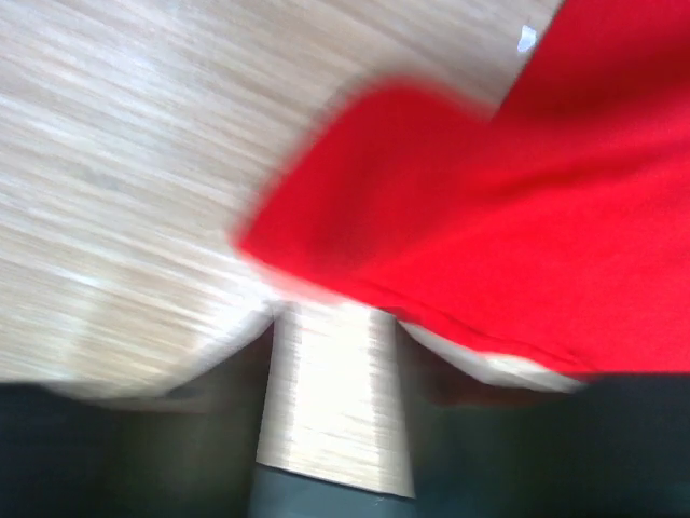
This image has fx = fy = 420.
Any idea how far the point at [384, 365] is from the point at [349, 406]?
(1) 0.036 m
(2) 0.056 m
(1) 0.036 m
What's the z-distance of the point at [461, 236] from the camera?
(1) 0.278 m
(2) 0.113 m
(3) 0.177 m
(3) 0.177 m
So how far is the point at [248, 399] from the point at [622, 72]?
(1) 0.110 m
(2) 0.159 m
(2) 0.159 m
